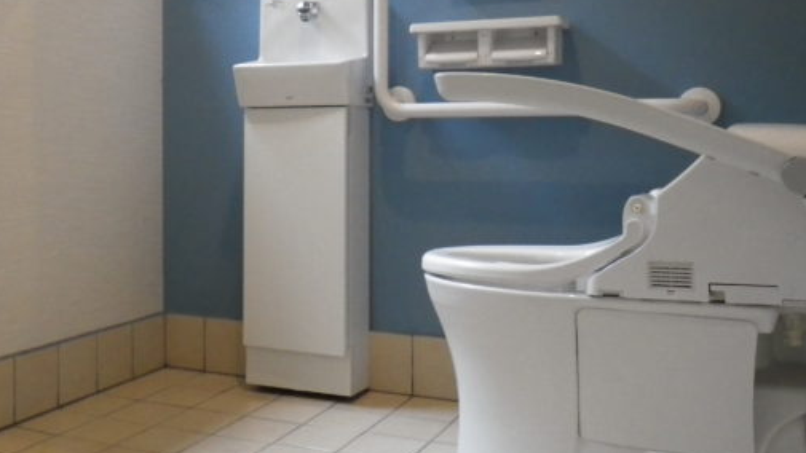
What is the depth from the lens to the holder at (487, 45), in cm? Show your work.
Edges: (416, 46), (562, 40)
Real span parallel to the image plane ≈ 34.4 cm
Span in the image = sqrt((562 - 416)^2 + (46 - 40)^2) = 146 px
Focal length ≈ 940 px
Depth = focal length * real span / span in the image = 940 * 34.4 / 146 = 221.5 cm
